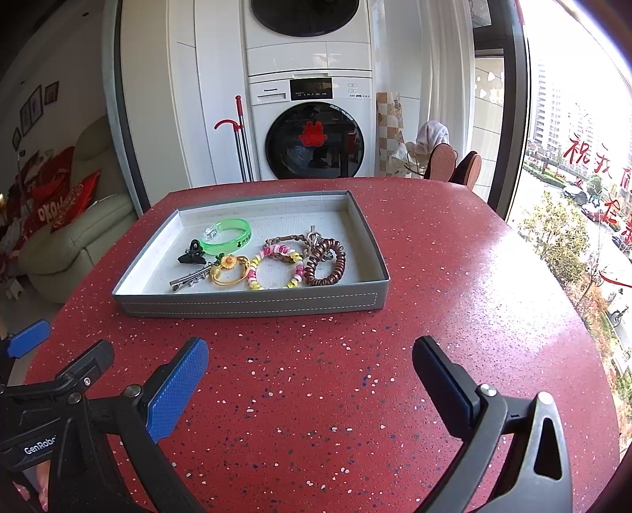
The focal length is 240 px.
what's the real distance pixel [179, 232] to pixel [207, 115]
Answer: 1003 mm
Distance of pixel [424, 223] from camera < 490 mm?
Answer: Yep
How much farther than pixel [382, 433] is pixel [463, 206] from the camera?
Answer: 254 mm
